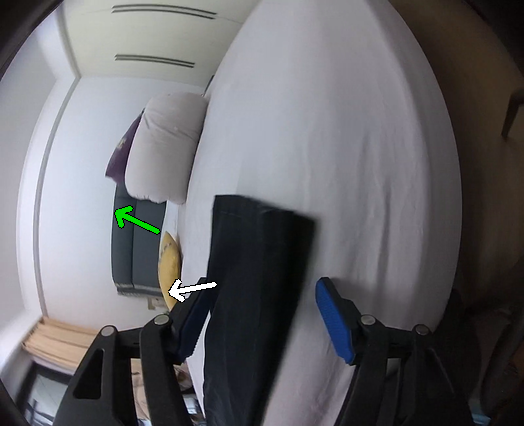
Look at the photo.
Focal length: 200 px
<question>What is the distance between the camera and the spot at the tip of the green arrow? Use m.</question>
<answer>Estimated at 1.48 m.</answer>
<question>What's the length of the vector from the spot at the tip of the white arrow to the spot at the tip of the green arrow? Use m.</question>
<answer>Somewhere around 1.10 m.</answer>
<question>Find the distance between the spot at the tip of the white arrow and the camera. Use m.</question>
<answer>0.93 m.</answer>
